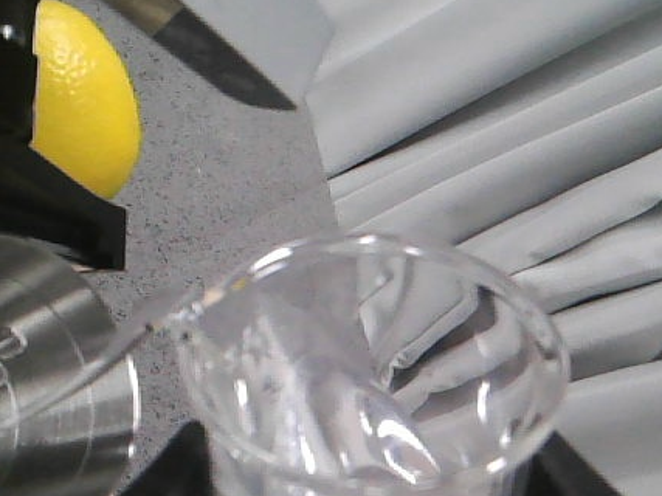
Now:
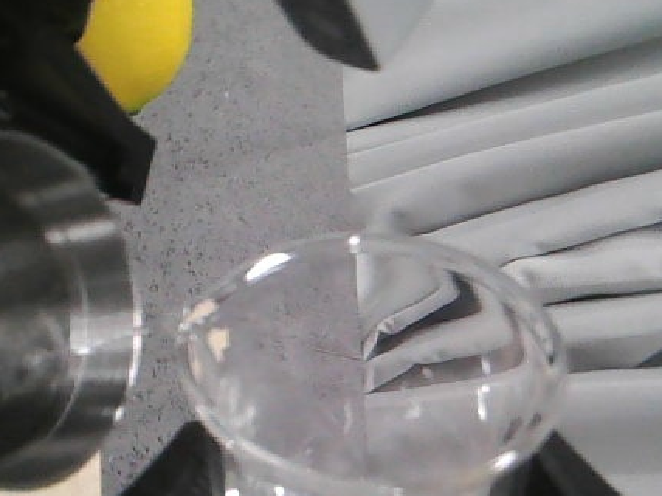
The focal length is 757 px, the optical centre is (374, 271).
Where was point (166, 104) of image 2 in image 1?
[139, 192]
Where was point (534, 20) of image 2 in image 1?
[487, 39]
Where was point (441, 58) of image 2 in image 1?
[405, 92]
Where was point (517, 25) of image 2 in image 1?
[471, 47]
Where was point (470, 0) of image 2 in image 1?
[423, 32]
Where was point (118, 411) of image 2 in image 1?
moved
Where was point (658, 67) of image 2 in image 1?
[616, 60]
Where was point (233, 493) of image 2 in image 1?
moved
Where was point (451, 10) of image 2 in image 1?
[407, 44]
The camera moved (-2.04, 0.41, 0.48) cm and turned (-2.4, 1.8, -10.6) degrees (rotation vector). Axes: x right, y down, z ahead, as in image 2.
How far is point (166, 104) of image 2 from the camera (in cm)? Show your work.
In image 1: (139, 192)
Lens distortion: small
Without the rotation = (139, 192) rotated by (2.4, -1.8, 10.6) degrees = (133, 114)
Shift in x = 133 - 166 = -33 px
Pixels from centre = 133 - 374 = -241 px
Depth = (focal length · move right - pixels from centre · move ahead) / shift = (757 · (-2.04) - (-241) · 0.48) / (-33) = (-1544.28 - (-115.68)) / (-33) = -1428.6 / (-33) = 43.3 cm
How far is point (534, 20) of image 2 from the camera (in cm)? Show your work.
In image 1: (487, 39)
Lens distortion: small
Without the rotation = (487, 39) rotated by (2.4, -1.8, 10.6) degrees = (508, 28)
Shift in x = 508 - 534 = -26 px
Pixels from centre = 508 - 374 = 134 px
Depth = (focal length · move right - pixels from centre · move ahead) / shift = (757 · (-2.04) - 134 · 0.48) / (-26) = (-1544.28 - 64.32) / (-26) = -1608.6 / (-26) = 61.9 cm
